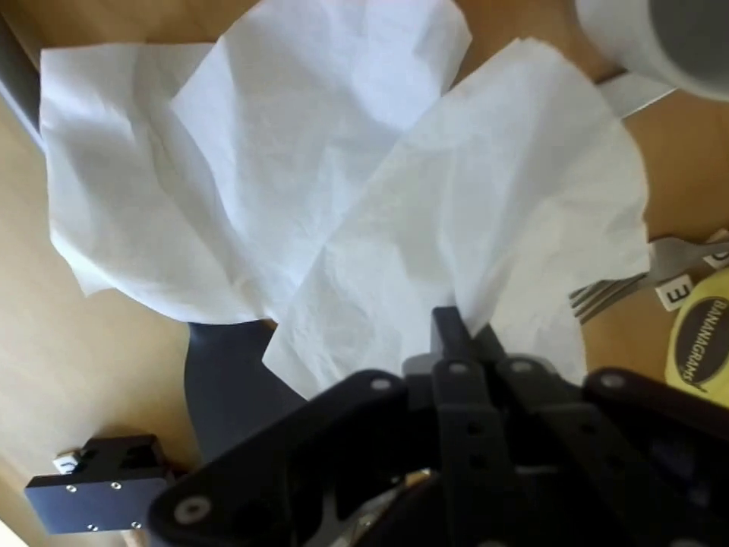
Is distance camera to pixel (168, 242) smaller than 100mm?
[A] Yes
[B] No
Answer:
B
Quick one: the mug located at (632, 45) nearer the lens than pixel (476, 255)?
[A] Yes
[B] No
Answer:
B
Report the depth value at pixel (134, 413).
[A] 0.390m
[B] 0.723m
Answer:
A
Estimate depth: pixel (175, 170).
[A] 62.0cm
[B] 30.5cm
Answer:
B
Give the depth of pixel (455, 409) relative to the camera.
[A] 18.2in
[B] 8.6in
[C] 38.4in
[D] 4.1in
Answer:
D
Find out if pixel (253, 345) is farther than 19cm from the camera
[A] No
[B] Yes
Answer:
B
